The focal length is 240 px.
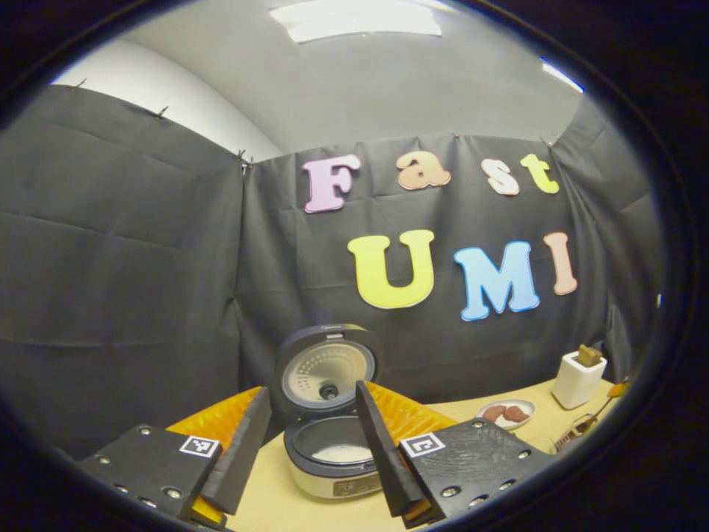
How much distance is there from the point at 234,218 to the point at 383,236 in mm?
777

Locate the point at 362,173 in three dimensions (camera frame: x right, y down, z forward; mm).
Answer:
(54, -524, 1100)

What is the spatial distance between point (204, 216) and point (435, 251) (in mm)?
1036

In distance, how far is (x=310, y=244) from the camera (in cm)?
102.5

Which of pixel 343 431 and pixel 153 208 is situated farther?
pixel 153 208

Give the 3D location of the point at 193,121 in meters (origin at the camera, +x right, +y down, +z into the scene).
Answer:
(-1.276, -1.429, 1.279)

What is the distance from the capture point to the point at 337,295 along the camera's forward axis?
3.089ft

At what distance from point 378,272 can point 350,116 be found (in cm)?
258.1

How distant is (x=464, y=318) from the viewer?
2.768 ft

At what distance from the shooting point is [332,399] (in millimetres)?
457

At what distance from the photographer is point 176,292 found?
69.2 centimetres

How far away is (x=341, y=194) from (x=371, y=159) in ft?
0.966

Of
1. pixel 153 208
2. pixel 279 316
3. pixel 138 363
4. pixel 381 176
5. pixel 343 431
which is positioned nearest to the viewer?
pixel 343 431

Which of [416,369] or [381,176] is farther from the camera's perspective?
[381,176]

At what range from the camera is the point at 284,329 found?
936 mm

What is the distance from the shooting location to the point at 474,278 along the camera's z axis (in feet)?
2.865

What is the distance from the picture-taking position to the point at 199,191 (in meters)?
0.896
